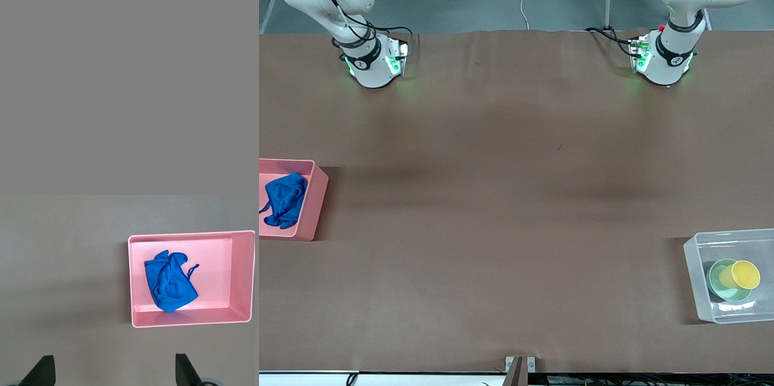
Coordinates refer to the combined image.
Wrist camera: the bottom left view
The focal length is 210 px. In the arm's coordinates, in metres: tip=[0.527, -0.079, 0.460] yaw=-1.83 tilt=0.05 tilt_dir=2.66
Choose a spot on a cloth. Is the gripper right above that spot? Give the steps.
Cloth: pixel (170, 283)
Where the gripper would land: (125, 278)
Error right in the picture ≈ 0.129 m
Error up in the picture ≈ -0.009 m
Picture right, in the arm's axes = (cos(yaw), sin(yaw)) = (cos(-1.83), sin(-1.83)) = (-0.256, -0.967)
Picture up, in the arm's axes = (-sin(yaw), cos(yaw)) = (0.967, -0.256)
Move = error right · picture right + error up · picture up = 0.129 · (-0.256, -0.967) + (-0.009) · (0.967, -0.256) = (-0.042, -0.122) m
New position = tip + move = (0.527, -0.079) + (-0.042, -0.122) = (0.485, -0.201) m
Distance to move = √((-0.042)² + (-0.122)²) = 0.129 m
Lined up (within 0.02 m)? 0.129 ≥ 0.02, so no
